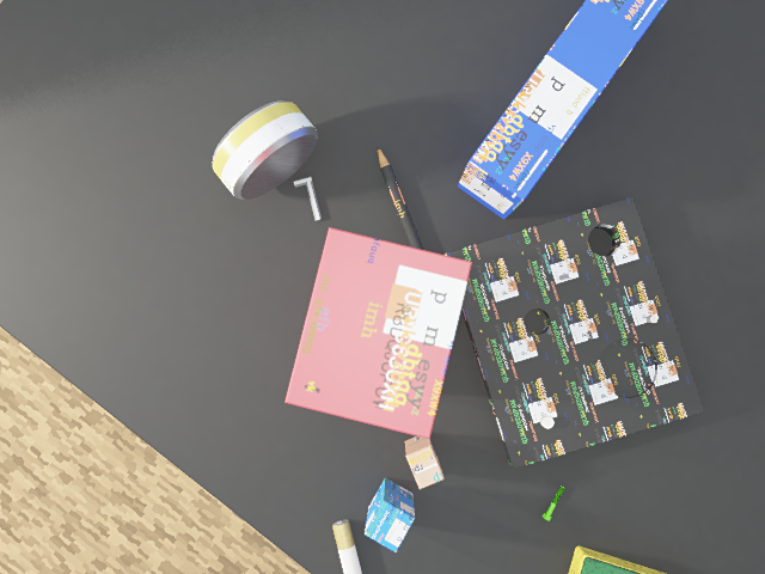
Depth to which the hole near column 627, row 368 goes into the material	0.005 meters
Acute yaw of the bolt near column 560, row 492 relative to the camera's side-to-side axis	61°
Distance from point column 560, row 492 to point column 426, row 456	0.134 meters
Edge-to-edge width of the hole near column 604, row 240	0.027 meters
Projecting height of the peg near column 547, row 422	0.006 meters
